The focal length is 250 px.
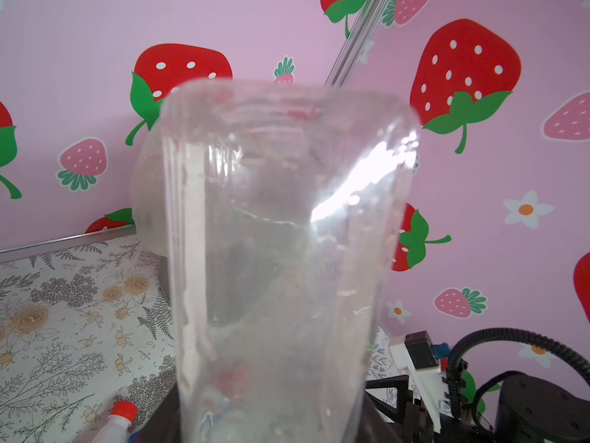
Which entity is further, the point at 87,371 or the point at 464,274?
the point at 464,274

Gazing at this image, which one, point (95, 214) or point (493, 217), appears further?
point (493, 217)

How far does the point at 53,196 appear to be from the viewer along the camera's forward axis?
0.368 metres

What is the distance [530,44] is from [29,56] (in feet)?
2.403

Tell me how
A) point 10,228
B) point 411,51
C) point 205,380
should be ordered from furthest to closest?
point 411,51
point 10,228
point 205,380

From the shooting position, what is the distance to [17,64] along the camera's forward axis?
26.1cm

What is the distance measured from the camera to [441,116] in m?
0.556

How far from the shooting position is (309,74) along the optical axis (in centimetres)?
60.7

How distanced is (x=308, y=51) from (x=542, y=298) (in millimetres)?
652

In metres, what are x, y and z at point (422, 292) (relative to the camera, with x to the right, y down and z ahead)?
(0.308, 0.164, 0.640)

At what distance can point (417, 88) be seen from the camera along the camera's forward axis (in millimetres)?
573

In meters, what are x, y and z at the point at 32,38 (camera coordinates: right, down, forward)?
(-0.299, -0.196, 0.258)

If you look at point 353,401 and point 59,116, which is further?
point 59,116

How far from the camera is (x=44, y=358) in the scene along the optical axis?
29.7 cm

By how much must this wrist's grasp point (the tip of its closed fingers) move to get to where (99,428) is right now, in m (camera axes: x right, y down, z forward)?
(-0.238, 0.192, 0.187)

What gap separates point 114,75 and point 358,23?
20.89 inches

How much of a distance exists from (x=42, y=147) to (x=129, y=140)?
116 mm

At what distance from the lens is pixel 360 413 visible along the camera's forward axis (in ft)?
0.225

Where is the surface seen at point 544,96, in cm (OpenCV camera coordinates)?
(41.1, -19.5, 47.0)

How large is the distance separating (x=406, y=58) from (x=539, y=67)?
0.711 ft

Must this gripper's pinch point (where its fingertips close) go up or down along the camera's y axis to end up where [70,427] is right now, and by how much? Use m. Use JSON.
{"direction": "down", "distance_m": 0.184}

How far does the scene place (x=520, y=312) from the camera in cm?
54.0

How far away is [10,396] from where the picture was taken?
0.259 metres

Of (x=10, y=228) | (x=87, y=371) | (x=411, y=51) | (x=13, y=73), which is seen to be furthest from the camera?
(x=411, y=51)

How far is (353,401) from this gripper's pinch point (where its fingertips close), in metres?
0.034

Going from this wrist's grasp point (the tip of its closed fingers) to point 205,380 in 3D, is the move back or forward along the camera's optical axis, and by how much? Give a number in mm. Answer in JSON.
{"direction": "back", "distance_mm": 28}

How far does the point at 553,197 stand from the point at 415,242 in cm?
23.2
